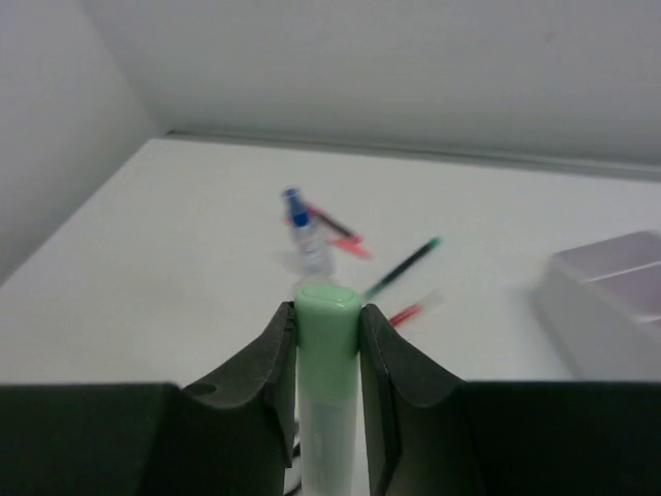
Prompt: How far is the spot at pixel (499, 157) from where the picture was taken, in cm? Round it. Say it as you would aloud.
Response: fifty-seven centimetres

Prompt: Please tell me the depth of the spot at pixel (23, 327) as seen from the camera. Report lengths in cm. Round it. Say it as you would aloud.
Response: fifty-four centimetres

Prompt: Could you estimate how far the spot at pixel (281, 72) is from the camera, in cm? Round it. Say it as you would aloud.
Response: sixty-five centimetres

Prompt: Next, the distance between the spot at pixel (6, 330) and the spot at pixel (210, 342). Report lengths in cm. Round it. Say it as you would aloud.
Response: thirty-one centimetres

